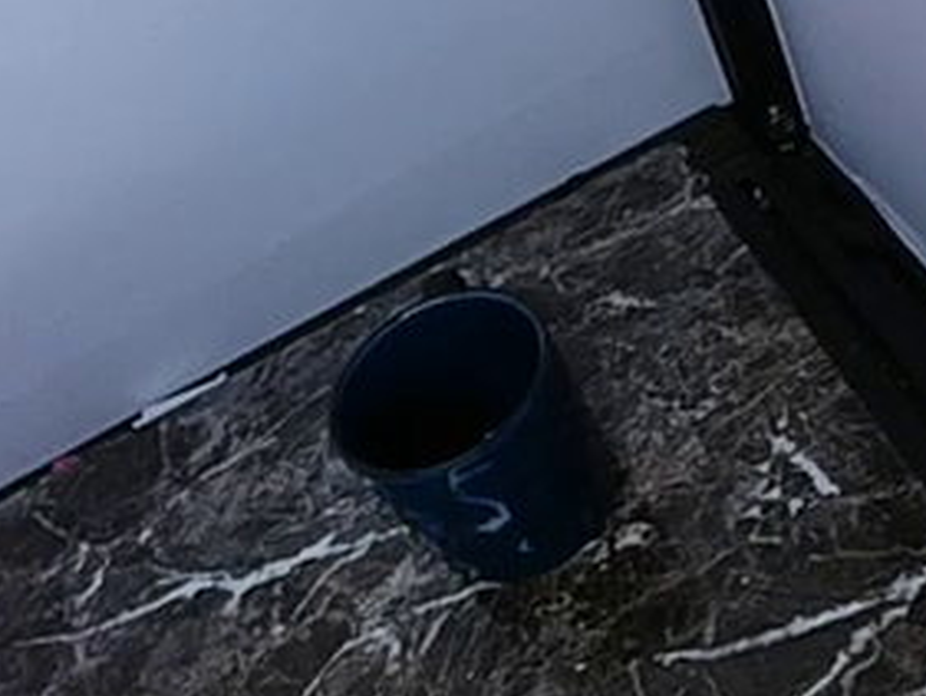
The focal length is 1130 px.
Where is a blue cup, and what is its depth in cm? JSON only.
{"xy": [456, 410], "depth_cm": 45.2}
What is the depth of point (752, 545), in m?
0.40
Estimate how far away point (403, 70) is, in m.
0.57
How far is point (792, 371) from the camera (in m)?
0.46
